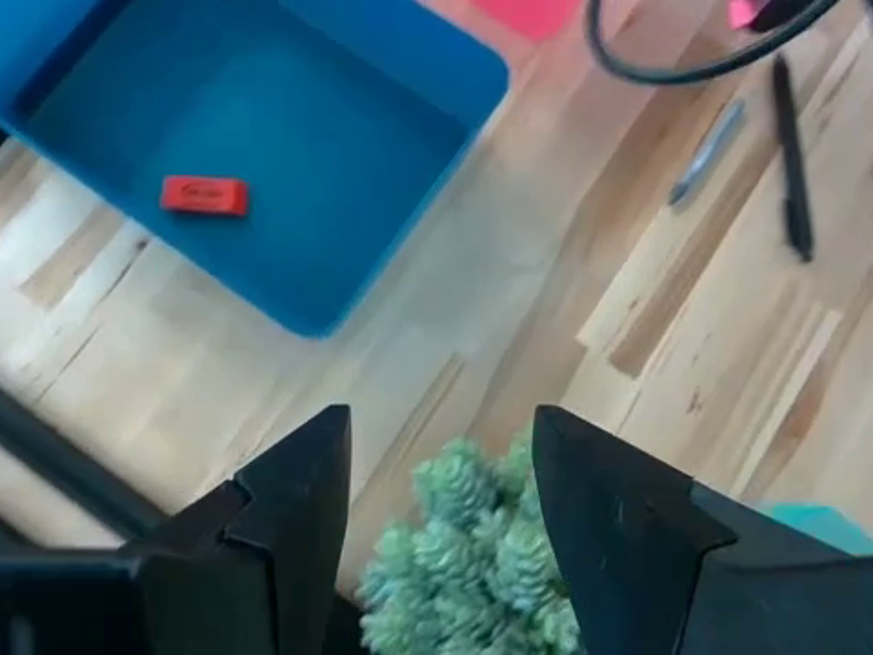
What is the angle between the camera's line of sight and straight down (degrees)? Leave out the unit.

11

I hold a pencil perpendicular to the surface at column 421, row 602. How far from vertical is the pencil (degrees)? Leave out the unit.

34

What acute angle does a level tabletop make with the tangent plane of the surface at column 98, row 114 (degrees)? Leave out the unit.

1

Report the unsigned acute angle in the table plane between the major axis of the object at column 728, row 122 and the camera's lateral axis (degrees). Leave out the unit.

55

